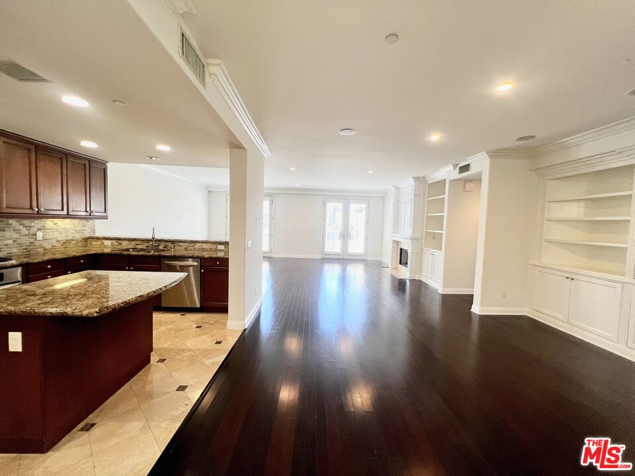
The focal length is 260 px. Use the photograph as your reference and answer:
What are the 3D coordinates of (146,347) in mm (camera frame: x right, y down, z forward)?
(-1695, 1085, 2549)

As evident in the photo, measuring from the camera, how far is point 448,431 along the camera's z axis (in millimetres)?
1846

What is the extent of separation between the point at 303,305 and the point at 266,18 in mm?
3931

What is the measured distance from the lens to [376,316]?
4145 millimetres

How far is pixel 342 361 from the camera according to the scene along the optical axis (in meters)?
2.75

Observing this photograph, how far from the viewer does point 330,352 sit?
116 inches

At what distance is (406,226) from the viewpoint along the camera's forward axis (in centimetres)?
747

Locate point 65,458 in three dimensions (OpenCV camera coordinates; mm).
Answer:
(-1522, 1331, 1551)

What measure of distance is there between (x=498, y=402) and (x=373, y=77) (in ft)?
9.63

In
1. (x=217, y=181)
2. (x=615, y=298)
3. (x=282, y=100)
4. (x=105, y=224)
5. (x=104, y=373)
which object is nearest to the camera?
(x=104, y=373)

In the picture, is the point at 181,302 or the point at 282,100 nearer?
the point at 282,100

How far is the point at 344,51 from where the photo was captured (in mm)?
1847

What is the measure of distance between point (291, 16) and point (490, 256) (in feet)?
14.5

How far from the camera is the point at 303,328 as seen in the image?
3545mm

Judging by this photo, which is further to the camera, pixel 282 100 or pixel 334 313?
pixel 334 313

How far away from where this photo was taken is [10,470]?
1473 millimetres

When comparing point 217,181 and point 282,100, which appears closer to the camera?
point 282,100

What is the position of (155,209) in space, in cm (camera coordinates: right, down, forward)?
(-435, -77, 692)

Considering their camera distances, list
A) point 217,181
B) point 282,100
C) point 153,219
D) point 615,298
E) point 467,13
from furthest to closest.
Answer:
point 217,181, point 153,219, point 615,298, point 282,100, point 467,13

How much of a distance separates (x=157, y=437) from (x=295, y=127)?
129 inches

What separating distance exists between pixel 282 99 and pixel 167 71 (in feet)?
3.86

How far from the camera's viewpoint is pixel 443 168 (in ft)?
18.6

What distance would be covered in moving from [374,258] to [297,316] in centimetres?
702
